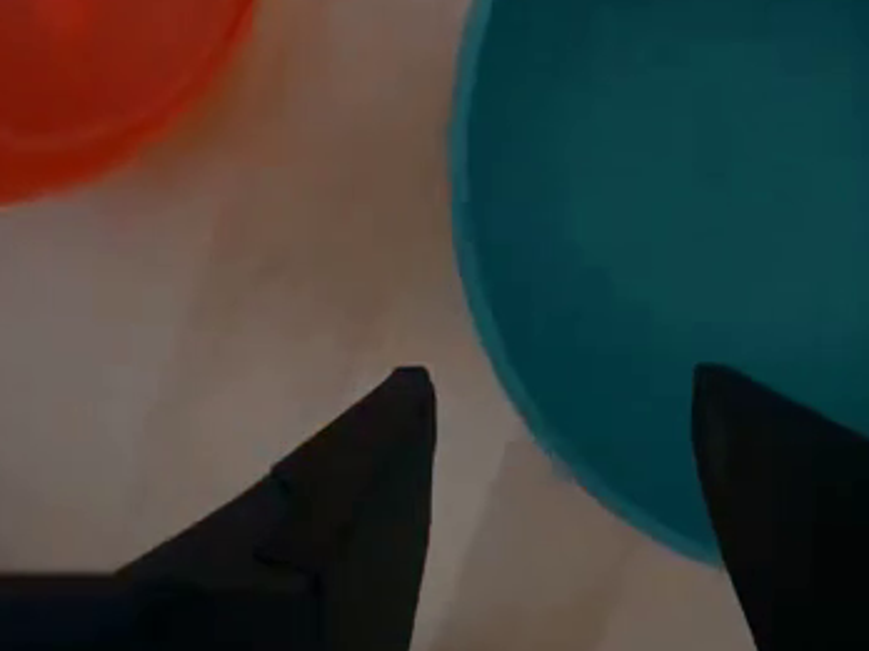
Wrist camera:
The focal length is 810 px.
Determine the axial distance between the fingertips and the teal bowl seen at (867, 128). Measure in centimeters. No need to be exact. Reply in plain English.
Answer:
Looking down the gripper's axis, the fingertips are behind the teal bowl seen at (867, 128) by 10 centimeters.
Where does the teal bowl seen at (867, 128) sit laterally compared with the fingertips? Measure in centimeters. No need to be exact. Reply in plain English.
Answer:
The left-right offset of the teal bowl seen at (867, 128) with respect to the end effector is 8 centimeters to the right.
